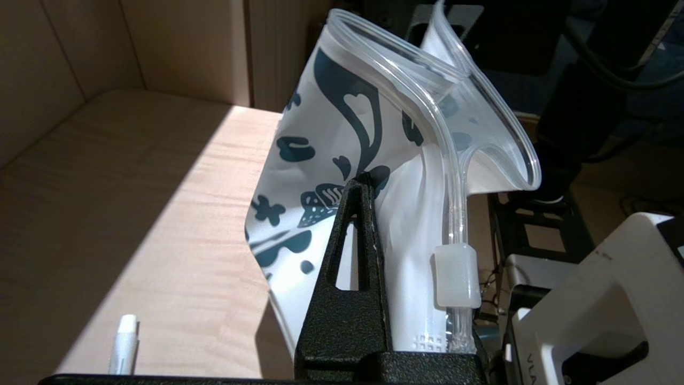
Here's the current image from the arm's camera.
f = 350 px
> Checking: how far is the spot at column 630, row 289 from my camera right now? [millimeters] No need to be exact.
Approx. 272 mm.
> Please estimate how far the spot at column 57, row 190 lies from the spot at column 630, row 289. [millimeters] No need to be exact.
Approx. 476 mm.
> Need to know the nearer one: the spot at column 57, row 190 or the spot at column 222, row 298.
The spot at column 222, row 298.
